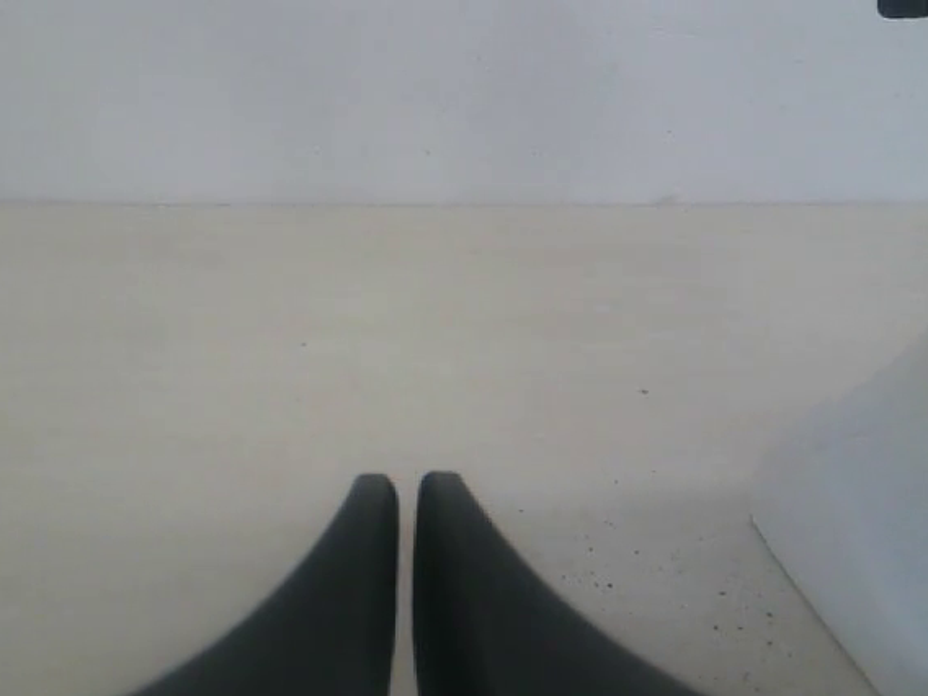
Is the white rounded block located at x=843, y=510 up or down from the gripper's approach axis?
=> Down
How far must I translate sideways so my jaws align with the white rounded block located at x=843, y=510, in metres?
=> 0.174 m to the right
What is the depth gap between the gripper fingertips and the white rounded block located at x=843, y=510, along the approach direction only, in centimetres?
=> Roughly 18.6 cm
